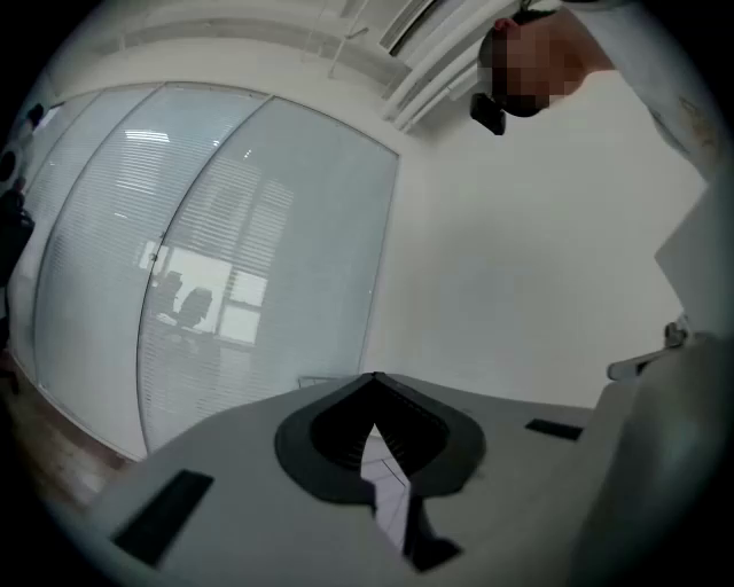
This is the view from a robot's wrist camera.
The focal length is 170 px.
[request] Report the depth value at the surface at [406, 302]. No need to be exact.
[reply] 103 centimetres
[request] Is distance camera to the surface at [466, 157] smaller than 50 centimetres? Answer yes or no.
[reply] no
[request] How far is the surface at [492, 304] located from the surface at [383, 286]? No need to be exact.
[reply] 55 centimetres
